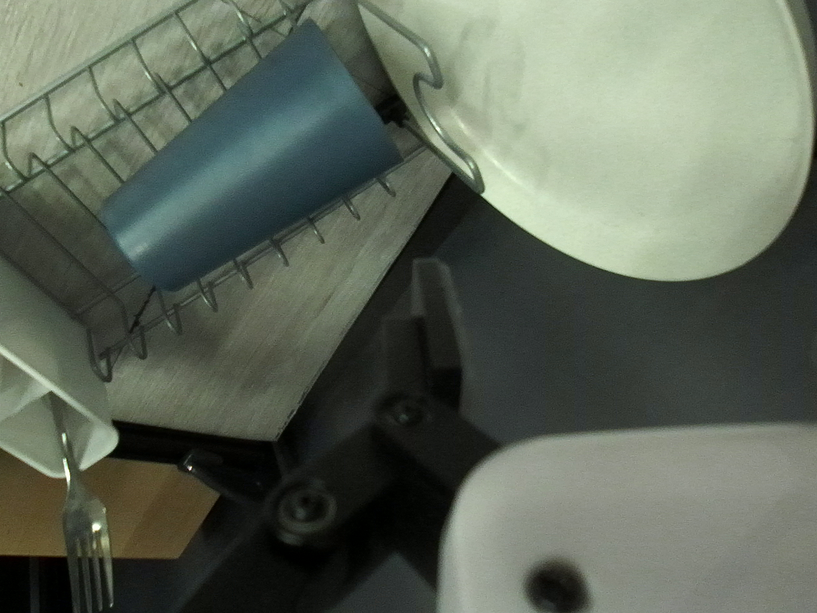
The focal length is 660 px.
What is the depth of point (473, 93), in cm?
39.0
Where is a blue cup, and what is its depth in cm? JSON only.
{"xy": [284, 143], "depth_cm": 31.3}
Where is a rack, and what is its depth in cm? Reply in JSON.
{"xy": [134, 95], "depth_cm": 36.7}
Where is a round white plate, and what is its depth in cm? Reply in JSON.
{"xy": [626, 100], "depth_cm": 30.4}
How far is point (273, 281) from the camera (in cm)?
47.8
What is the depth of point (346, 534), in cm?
9.7
